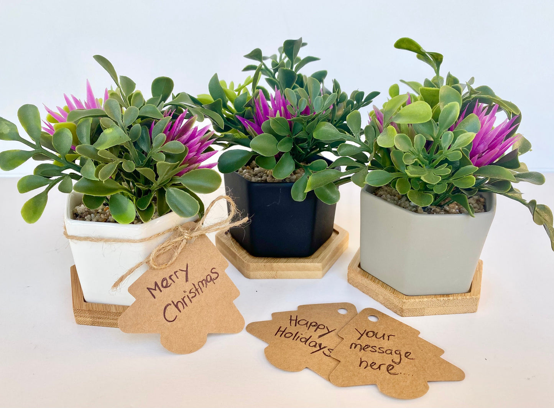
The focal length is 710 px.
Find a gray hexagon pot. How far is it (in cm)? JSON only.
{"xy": [421, 245], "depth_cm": 41.2}
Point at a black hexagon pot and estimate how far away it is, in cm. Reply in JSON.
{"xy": [278, 218], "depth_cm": 44.9}
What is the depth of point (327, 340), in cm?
41.2
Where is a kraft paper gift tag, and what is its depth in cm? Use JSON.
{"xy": [389, 357], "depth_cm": 39.9}
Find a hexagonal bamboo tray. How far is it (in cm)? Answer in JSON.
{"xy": [415, 301], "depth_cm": 42.8}
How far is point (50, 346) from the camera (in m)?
0.409
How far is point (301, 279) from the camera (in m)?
0.469
